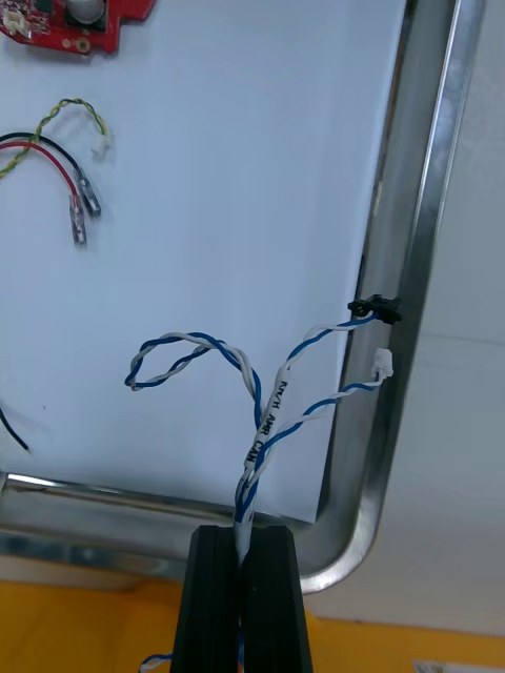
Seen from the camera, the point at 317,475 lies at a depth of 8 inches.
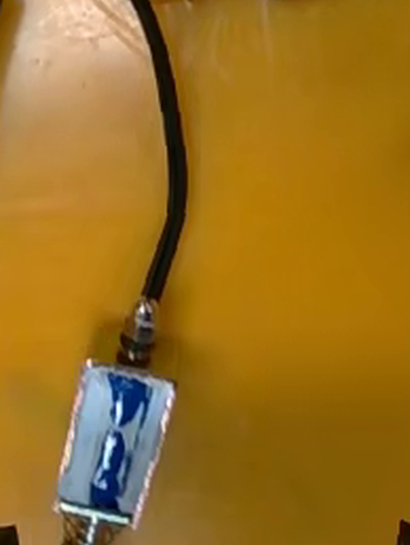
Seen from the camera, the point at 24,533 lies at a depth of 6 inches.
